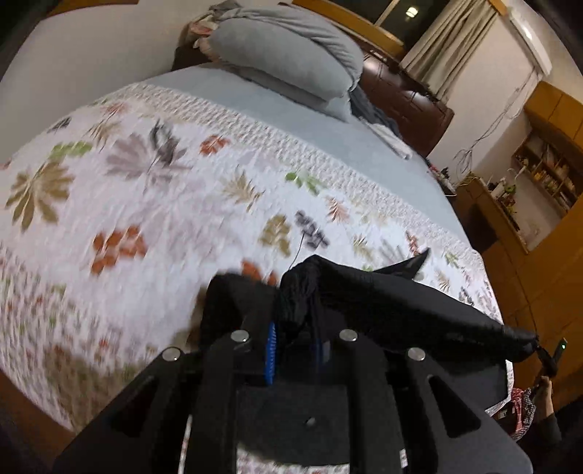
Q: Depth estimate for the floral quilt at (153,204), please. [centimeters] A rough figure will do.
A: 26
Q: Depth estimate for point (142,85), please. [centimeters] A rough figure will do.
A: 44
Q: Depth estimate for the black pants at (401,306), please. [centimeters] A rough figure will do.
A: 14
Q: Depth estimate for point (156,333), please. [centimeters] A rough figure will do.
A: 18
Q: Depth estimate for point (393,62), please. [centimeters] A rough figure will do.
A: 129
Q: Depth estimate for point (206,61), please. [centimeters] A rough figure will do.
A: 111
